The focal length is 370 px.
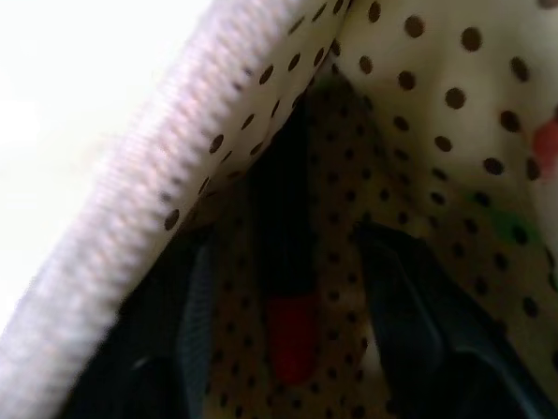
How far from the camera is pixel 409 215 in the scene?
0.098 metres

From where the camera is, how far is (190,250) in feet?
0.221

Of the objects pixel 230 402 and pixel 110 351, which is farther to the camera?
pixel 230 402

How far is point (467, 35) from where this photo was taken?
0.063 m

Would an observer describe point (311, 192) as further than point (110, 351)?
Yes

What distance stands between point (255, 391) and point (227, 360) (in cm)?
1.3

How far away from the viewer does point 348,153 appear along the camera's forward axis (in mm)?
104

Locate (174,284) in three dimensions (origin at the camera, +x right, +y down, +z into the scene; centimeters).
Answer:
(-1.8, 1.3, 6.2)

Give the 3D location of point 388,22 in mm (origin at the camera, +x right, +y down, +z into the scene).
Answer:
(21, -36, 70)

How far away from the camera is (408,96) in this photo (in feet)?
0.245

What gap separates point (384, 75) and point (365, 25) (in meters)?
0.011

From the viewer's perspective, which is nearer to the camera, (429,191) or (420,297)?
(420,297)

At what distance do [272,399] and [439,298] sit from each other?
0.068m

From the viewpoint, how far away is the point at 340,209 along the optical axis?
10.6cm

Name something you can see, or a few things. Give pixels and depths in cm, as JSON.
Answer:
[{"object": "red-bodied marker", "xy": [291, 331], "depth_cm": 10.5}]

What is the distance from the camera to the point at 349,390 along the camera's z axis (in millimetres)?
102

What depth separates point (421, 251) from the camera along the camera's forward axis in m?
0.071

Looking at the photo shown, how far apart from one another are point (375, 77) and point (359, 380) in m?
0.078
